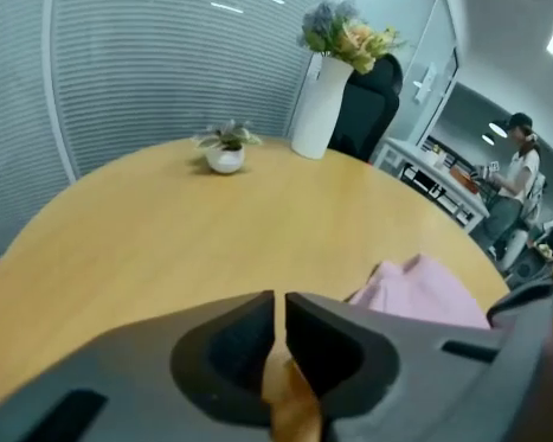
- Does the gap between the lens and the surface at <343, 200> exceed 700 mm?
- No.
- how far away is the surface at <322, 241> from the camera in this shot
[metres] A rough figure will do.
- Around 0.23 m.
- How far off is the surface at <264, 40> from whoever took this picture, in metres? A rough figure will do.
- 0.51 m or so.
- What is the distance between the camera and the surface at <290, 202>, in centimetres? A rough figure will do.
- 27 cm from the camera.
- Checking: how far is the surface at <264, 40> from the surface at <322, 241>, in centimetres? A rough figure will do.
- That's roughly 80 cm.
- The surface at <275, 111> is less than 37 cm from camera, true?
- No.
